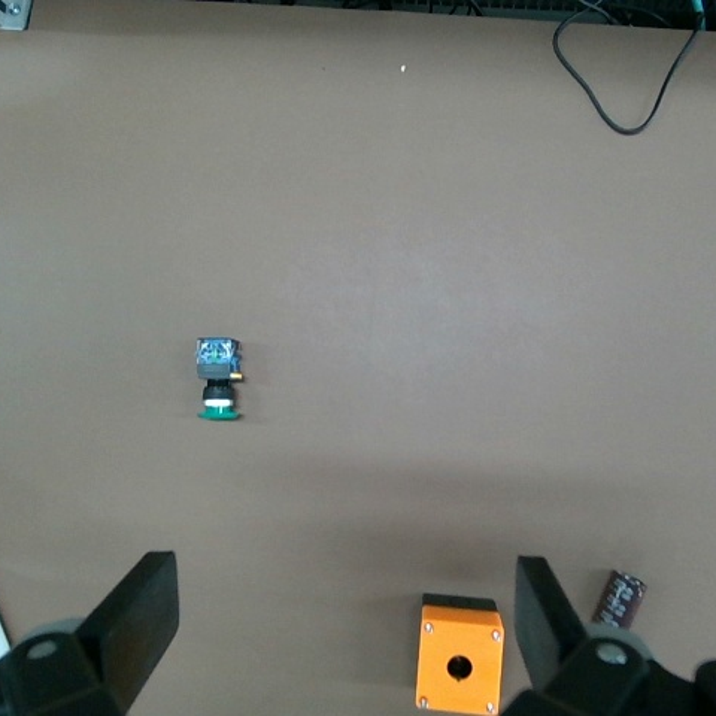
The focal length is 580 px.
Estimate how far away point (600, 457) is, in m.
0.553
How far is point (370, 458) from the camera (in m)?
0.567
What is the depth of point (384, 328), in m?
0.568
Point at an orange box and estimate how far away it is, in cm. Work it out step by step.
Position in the image: (461, 627)
Endpoints: (420, 651), (502, 657)
Span in pixels = √((502 − 420)² + (657 − 651)²) = 82 px
Actual span ≈ 7.1 cm
Depth = focal length × actual span ÷ span in pixels = 580 × 7.1 ÷ 82 = 50.2 cm
